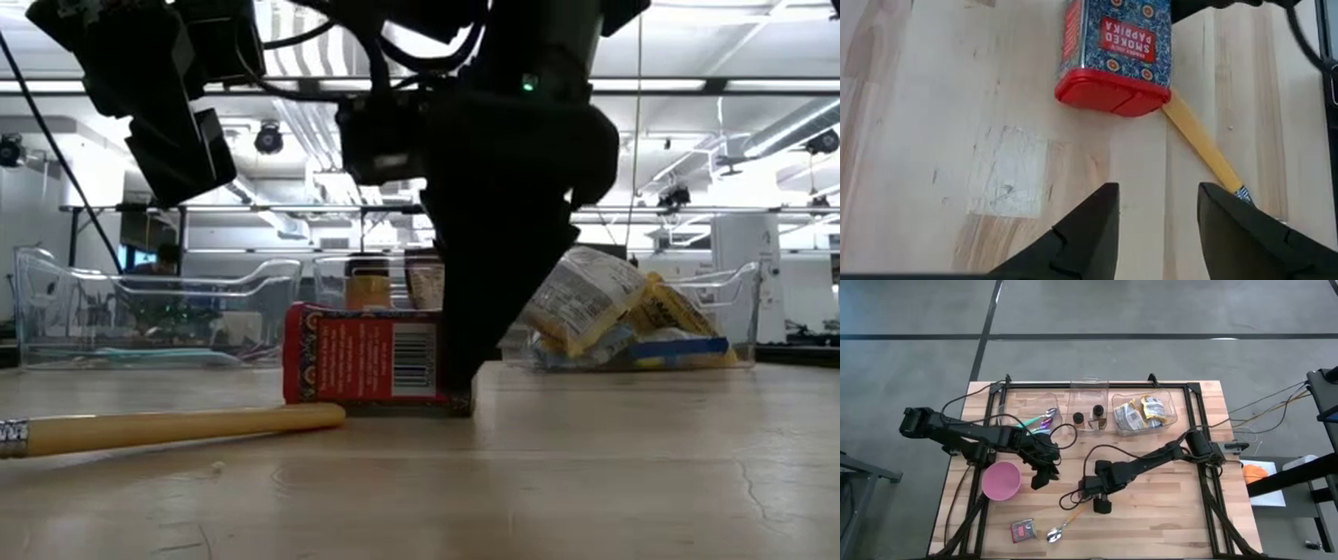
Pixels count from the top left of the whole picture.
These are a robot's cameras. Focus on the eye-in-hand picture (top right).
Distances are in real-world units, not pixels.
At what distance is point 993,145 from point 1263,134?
22.2 centimetres

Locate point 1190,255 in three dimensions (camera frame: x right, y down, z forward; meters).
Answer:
(0.072, 0.082, 0.251)

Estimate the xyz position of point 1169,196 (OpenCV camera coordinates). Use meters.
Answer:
(0.058, 0.040, 0.255)

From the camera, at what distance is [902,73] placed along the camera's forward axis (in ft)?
0.689

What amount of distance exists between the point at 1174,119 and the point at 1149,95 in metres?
0.057

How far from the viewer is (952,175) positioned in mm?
209

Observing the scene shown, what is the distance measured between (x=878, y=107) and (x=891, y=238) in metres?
0.069

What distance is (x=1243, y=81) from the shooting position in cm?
30.3

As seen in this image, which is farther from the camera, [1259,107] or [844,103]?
[1259,107]

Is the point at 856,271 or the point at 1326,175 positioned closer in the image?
the point at 856,271

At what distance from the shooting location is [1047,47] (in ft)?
0.798

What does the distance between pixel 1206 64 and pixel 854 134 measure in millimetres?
242

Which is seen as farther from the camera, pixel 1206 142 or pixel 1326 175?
pixel 1326 175

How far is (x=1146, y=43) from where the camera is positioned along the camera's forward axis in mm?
220

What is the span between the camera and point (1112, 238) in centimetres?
8.6

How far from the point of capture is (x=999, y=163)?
0.718 ft

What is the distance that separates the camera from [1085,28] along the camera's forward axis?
0.206 metres
